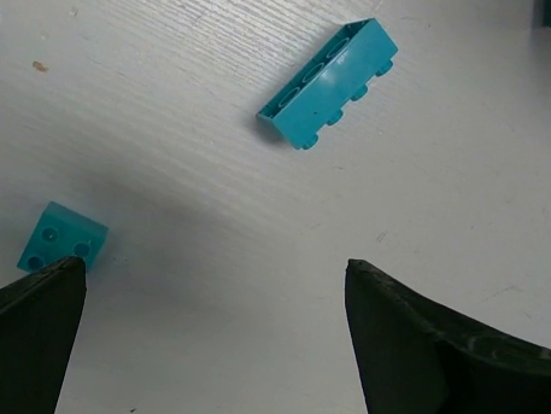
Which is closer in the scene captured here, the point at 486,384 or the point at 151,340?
the point at 486,384

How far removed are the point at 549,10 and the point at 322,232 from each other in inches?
6.51

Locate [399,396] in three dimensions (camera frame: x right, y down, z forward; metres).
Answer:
(0.026, 0.040, 0.103)

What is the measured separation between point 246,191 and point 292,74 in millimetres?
64

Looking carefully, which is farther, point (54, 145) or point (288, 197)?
point (288, 197)

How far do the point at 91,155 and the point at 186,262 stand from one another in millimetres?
75

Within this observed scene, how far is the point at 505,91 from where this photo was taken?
0.895 ft

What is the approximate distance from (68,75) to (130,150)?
45mm

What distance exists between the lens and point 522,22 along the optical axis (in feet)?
0.867

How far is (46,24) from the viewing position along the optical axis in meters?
0.207

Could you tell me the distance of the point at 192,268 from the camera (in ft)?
0.837

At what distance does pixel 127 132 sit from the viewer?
228 mm

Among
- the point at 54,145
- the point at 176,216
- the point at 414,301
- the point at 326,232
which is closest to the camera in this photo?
the point at 414,301

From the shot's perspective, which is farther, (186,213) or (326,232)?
(326,232)

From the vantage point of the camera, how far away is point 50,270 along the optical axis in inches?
4.81

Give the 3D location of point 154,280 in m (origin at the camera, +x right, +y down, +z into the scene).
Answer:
(-0.066, 0.040, 0.252)

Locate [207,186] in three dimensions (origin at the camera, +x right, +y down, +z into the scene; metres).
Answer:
(-0.035, -0.011, 0.245)

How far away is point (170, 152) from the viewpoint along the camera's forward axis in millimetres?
236

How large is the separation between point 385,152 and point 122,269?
0.155m

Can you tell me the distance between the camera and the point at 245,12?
0.228m

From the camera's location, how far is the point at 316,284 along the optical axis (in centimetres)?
27.6

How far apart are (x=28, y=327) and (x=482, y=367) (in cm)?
9.2

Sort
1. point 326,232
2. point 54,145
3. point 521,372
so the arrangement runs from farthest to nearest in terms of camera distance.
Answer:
point 326,232
point 54,145
point 521,372
